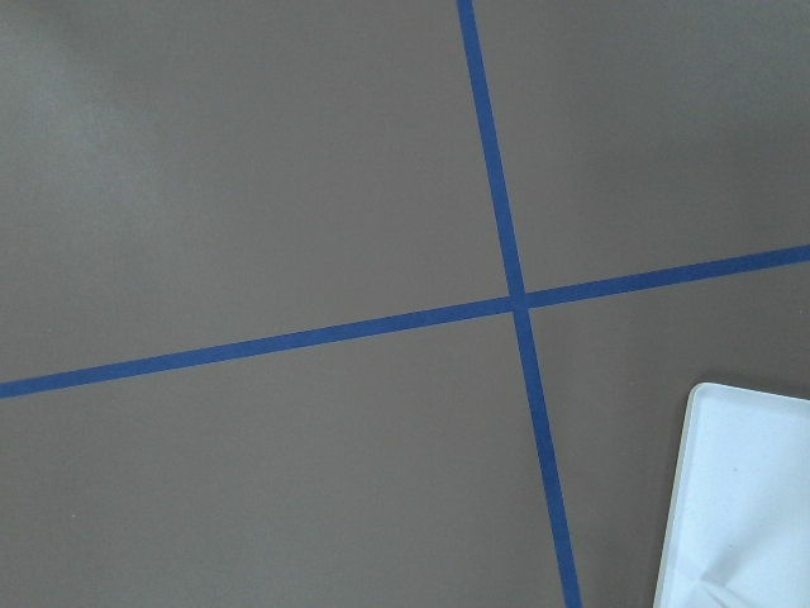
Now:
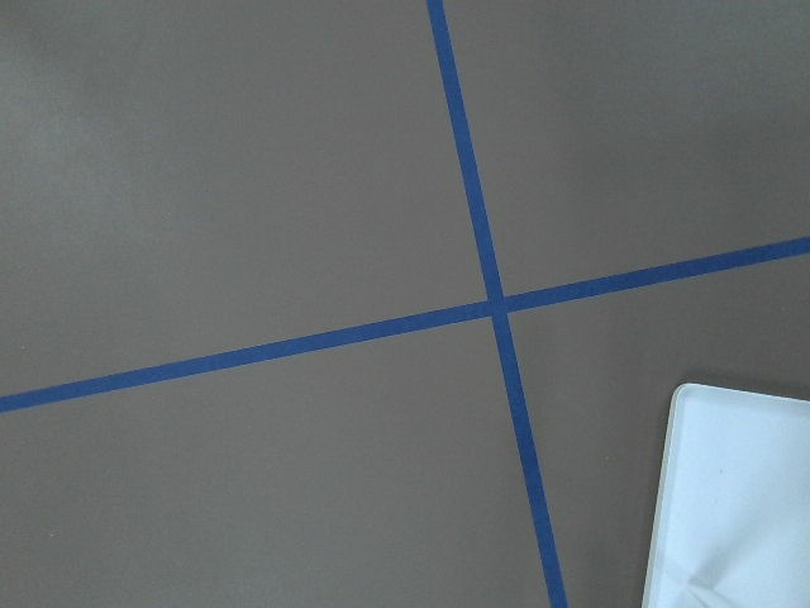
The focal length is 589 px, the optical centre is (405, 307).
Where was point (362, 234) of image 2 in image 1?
[387, 228]
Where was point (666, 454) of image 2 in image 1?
[681, 451]
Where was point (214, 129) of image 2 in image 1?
[244, 122]
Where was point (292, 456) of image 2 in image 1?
[313, 444]
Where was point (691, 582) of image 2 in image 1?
[703, 578]
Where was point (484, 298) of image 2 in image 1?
[505, 293]
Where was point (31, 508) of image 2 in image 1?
[52, 489]
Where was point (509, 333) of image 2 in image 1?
[529, 329]
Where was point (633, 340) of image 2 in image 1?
[651, 338]
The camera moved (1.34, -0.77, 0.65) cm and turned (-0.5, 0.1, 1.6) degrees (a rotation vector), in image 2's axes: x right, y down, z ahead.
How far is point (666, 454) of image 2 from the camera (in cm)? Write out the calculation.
In image 1: (681, 451)
Lens distortion: small
With the camera's turn undone = (681, 451) rotated by (0.5, -0.1, -1.6) degrees = (683, 438)
Disparity in x = 683 - 666 = 17 px
Pixels from centre = 683 - 405 = 278 px
Depth = (focal length × move right - pixels from centre × move ahead) / disparity = (589 × 1.34 - 278 × 0.65) / 17 = (789.26 - 180.7) / 17 = 608.56 / 17 = 35.8 cm
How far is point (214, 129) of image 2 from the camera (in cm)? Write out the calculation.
In image 1: (244, 122)
Lens distortion: small
With the camera's turn undone = (244, 122) rotated by (0.5, -0.1, -1.6) degrees = (237, 121)
Disparity in x = 237 - 214 = 23 px
Pixels from centre = 237 - 405 = -168 px
Depth = (focal length × move right - pixels from centre × move ahead) / disparity = (589 × 1.34 - (-168) × 0.65) / 23 = (789.26 - (-109.2)) / 23 = 898.46 / 23 = 39.1 cm
